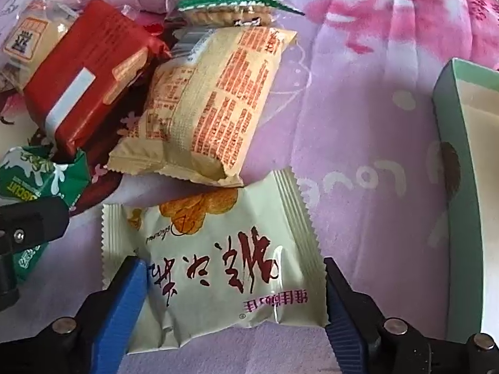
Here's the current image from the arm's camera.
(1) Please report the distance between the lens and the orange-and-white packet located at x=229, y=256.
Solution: 10.4 centimetres
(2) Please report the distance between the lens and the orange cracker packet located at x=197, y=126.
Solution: 12.5 centimetres
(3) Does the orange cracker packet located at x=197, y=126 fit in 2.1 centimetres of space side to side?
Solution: no
